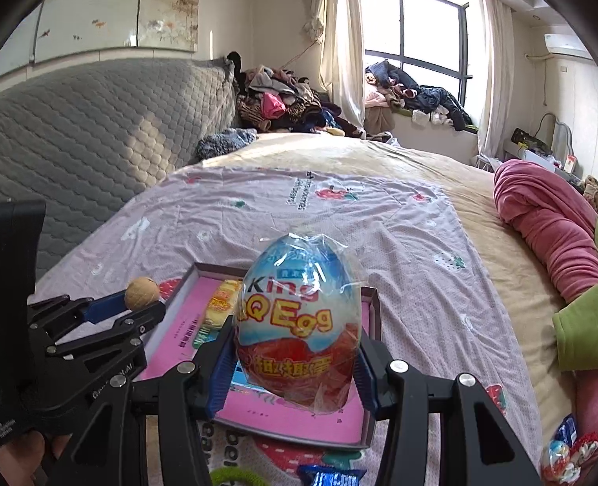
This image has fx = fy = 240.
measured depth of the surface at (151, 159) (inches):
31.6
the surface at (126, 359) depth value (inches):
3.7
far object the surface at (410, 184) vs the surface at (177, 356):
surface at (410, 184)
